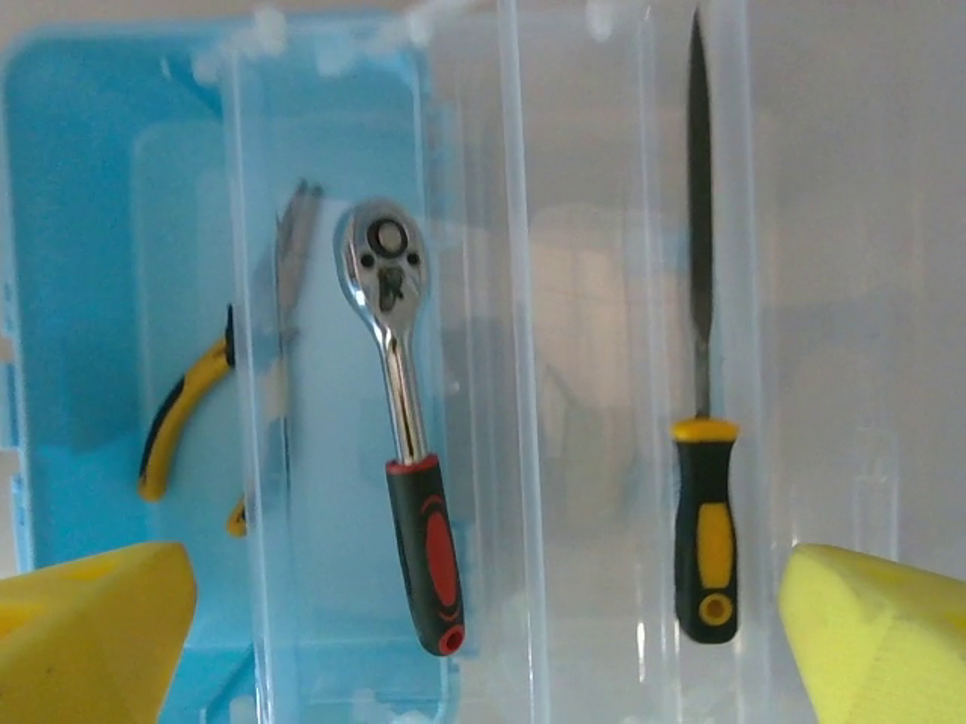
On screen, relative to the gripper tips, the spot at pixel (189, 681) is lower.
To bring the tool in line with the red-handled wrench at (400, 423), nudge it left.
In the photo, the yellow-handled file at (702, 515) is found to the right of the gripper.
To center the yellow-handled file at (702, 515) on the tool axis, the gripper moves 58 mm to the right and 37 mm down.
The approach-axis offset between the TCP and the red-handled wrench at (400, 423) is 92 mm.
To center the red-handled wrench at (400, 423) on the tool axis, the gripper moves 28 mm to the left and 31 mm down.
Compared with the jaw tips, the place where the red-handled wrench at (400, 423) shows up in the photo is higher.
